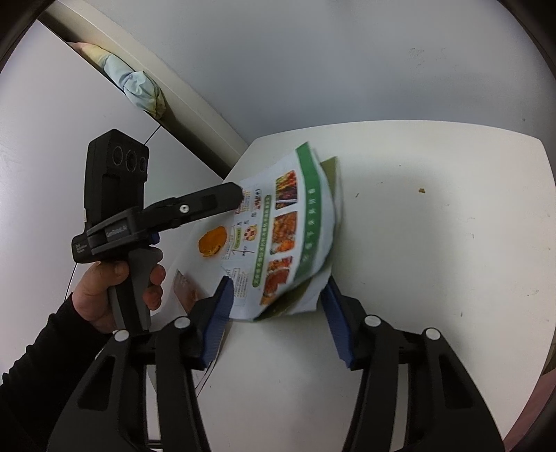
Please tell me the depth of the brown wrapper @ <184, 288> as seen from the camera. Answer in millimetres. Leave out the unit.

233

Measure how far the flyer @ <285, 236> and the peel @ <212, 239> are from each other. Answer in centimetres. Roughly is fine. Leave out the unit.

10

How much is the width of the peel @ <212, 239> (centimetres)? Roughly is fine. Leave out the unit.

4

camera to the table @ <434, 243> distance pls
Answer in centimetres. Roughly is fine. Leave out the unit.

11

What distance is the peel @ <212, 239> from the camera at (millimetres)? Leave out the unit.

238

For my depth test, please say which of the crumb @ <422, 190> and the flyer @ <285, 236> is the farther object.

flyer

